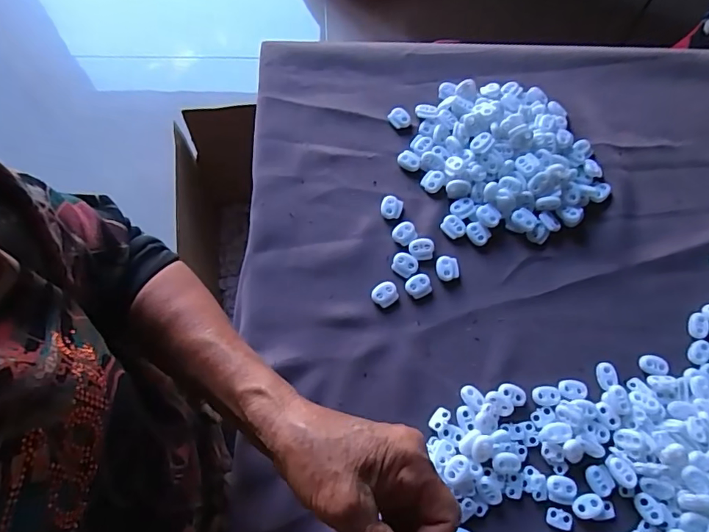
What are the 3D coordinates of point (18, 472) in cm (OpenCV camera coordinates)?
(-13.8, 8.5, 19.2)

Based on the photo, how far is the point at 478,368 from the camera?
39.4 centimetres

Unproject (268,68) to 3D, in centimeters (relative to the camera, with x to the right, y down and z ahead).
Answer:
(-8.9, -20.3, 48.5)

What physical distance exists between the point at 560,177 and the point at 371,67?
0.710 feet

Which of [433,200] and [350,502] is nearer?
[350,502]

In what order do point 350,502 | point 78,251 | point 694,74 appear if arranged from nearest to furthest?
point 350,502, point 78,251, point 694,74

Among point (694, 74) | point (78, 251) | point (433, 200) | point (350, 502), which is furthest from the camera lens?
point (694, 74)

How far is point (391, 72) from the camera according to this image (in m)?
0.487

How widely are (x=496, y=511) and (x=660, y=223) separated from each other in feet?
0.985

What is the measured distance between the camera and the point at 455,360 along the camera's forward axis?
1.297ft

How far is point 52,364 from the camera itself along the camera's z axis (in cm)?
21.6

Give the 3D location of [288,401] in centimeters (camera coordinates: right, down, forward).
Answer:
(-3.7, 7.6, 26.7)

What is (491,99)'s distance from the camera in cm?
46.7

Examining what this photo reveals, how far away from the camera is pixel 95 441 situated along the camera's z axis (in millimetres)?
223

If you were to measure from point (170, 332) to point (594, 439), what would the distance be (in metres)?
0.327

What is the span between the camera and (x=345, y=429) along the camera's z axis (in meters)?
0.252

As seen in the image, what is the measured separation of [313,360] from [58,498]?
208 millimetres

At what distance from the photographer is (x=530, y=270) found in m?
0.426

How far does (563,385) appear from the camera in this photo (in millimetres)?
390

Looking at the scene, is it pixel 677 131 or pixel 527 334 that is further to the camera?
pixel 677 131

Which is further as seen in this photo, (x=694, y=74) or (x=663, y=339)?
(x=694, y=74)

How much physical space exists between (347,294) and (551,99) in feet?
0.933
